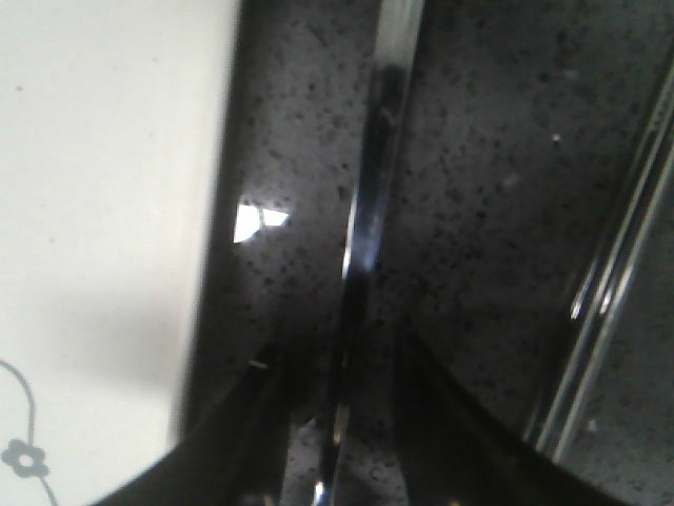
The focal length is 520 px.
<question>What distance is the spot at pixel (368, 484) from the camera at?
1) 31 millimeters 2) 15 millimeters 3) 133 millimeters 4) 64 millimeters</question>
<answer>3</answer>
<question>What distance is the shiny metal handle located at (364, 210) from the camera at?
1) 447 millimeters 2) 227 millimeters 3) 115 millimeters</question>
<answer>3</answer>
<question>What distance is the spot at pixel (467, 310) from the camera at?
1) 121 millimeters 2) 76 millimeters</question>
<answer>1</answer>
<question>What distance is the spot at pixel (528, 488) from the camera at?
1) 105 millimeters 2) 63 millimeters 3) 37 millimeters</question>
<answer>2</answer>
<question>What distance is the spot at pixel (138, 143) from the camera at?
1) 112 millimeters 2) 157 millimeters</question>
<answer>1</answer>
